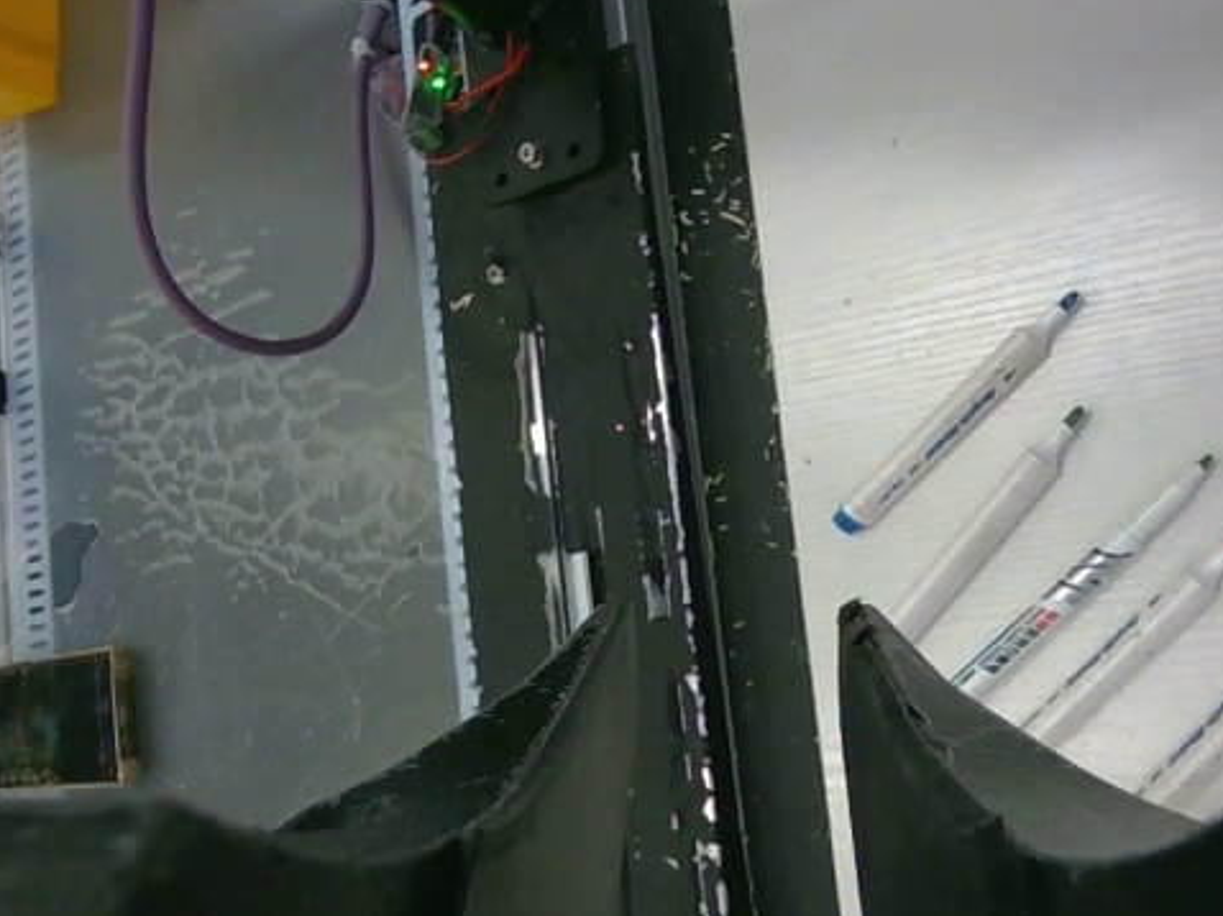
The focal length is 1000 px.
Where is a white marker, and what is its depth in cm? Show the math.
Pixel: (1024, 349)
Edges: (843, 531), (1078, 296)
Span in pixels = √((1078 − 843)² + (531 − 296)²) = 332 px
Actual span ≈ 11.1 cm
Depth = focal length × actual span ÷ span in pixels = 1000 × 11.1 ÷ 332 = 33.4 cm
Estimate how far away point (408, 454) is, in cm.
46.5
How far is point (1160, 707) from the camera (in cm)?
31.0
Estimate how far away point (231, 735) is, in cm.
52.4
